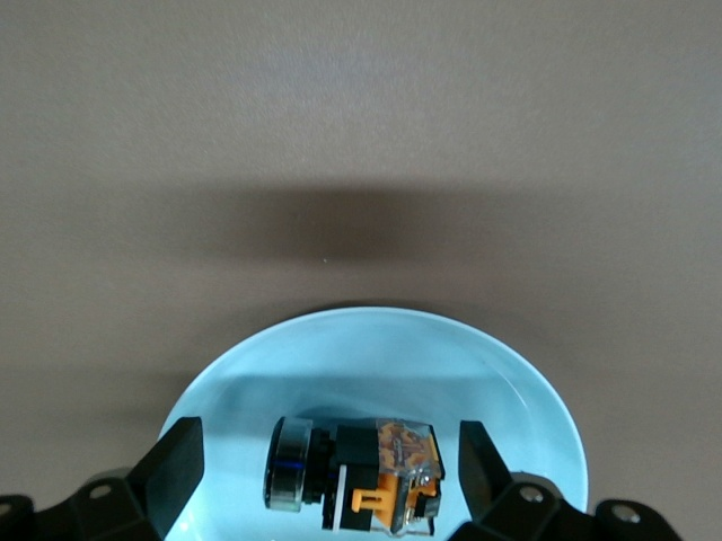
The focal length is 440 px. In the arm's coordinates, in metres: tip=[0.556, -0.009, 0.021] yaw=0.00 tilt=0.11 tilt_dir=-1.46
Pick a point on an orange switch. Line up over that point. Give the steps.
Orange switch: pixel (355, 479)
Where the gripper would land: (337, 397)
Offset right in the picture ≈ 0.007 m
Offset up in the picture ≈ -0.016 m
Picture right, in the arm's axes = (cos(yaw), sin(yaw)) = (cos(0.00), sin(0.00)) = (1.000, 0.000)
Picture up, in the arm's axes = (-sin(yaw), cos(yaw)) = (0.000, 1.000)
Move = offset right · picture right + offset up · picture up = 0.007 · (1.000, 0.000) + (-0.016) · (0.000, 1.000) = (0.007, -0.016) m
Goal = tip + move = (0.556, -0.009) + (0.007, -0.016) = (0.563, -0.025) m
Length of the move = √(0.007² + (-0.016)²) = 0.017 m
Lined up to begin with (within 0.02 m)? 0.017 < 0.02, so yes
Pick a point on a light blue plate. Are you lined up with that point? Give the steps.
Light blue plate: pixel (372, 338)
Where the gripper would land: (337, 397)
Offset right in the picture ≈ 0.015 m
Offset up in the picture ≈ 0.028 m
Picture right, in the arm's axes = (cos(yaw), sin(yaw)) = (cos(0.00), sin(0.00)) = (1.000, 0.000)
Picture up, in the arm's axes = (-sin(yaw), cos(yaw)) = (0.000, 1.000)
Move = offset right · picture right + offset up · picture up = 0.015 · (1.000, 0.000) + 0.028 · (0.000, 1.000) = (0.015, 0.028) m
Goal = tip + move = (0.556, -0.009) + (0.015, 0.028) = (0.571, 0.019) m
Length of the move = √(0.015² + 0.028²) = 0.032 m
Lined up (within 0.02 m)? 0.032 ≥ 0.02, so no
